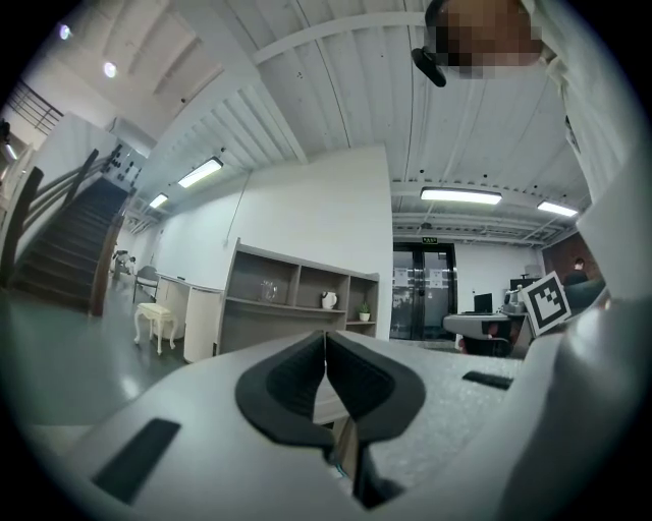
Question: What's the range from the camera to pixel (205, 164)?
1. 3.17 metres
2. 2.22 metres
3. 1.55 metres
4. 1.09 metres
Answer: 3. 1.55 metres

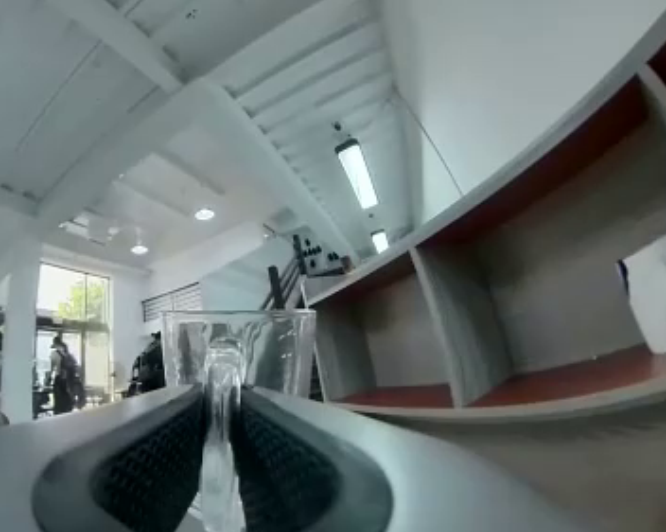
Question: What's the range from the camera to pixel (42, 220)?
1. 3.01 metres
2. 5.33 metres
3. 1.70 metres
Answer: 3. 1.70 metres

